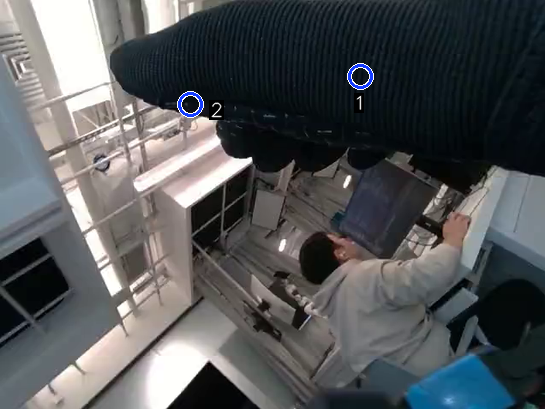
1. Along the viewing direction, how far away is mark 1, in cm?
6.1 centimeters
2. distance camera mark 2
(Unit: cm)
8.0 centimeters
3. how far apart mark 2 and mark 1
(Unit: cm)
4.0 centimeters
